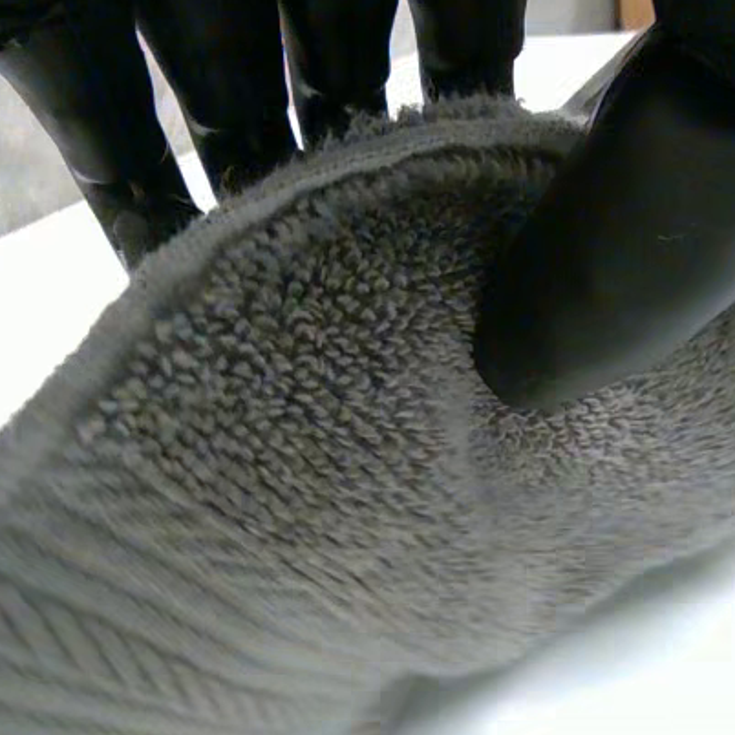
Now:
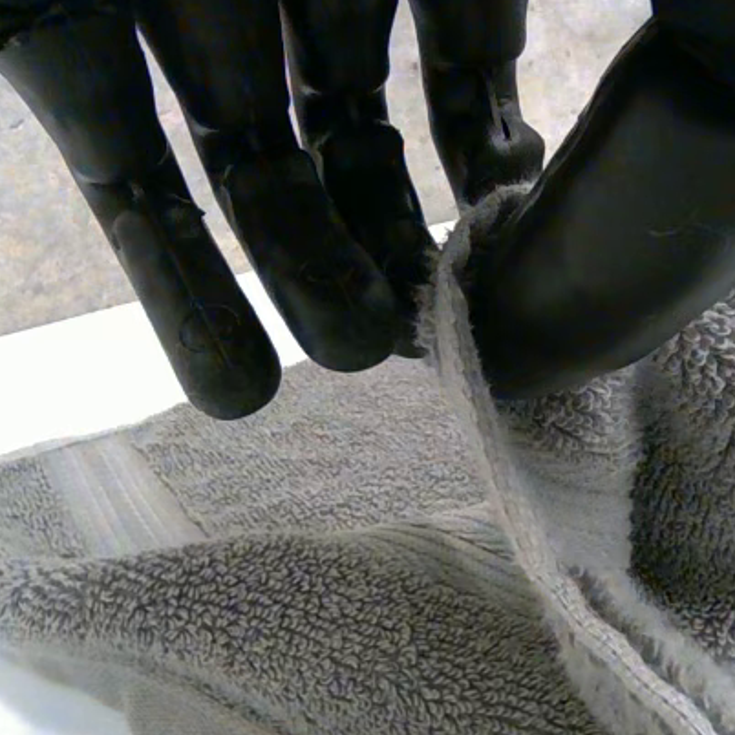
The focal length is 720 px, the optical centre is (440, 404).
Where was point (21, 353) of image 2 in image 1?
out of view
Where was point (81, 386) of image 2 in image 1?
out of view
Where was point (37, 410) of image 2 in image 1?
out of view
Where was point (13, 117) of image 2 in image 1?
out of view
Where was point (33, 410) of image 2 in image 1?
out of view
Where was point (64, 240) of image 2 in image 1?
out of view
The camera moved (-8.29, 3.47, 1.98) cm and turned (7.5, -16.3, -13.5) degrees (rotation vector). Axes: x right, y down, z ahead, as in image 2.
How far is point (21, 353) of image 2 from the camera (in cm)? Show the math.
In image 1: out of view, so can't triangulate
Depth by eye ≈ 53.1 cm
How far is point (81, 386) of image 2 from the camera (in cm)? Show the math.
In image 1: out of view, so can't triangulate
Depth by eye ≈ 45.9 cm
